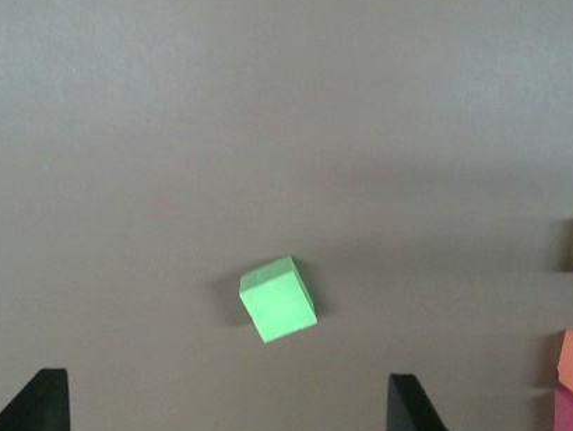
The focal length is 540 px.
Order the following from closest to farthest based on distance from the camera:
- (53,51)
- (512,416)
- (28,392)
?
(28,392) → (53,51) → (512,416)

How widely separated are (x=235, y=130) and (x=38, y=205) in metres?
0.228

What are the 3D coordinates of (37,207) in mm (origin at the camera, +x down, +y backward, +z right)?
(-8, -574, -271)

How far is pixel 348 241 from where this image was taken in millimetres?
606

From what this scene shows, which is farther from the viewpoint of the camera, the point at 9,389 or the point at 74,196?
the point at 9,389

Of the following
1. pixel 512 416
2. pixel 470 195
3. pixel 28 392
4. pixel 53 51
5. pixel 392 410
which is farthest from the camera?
pixel 512 416

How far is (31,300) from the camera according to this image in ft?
1.948

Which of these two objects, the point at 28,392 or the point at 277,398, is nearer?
the point at 28,392

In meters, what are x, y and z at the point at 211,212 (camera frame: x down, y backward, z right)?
(-0.004, -0.588, -0.082)

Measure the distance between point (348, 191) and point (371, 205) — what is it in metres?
0.030

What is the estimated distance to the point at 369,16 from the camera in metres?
0.559

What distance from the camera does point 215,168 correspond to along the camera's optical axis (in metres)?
0.579

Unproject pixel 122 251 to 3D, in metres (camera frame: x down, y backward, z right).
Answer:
(0.039, -0.590, -0.181)

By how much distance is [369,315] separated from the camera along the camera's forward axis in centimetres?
62.5

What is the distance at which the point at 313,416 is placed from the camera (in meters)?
0.645

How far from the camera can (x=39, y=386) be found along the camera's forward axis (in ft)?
0.437

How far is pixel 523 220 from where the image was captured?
61.6 cm

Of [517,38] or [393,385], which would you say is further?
[517,38]

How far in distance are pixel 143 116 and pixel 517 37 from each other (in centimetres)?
40.5

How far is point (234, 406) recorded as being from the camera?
0.636 m

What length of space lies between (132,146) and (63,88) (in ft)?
0.301

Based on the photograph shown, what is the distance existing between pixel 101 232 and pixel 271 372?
250 mm

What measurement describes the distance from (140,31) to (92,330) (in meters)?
0.332
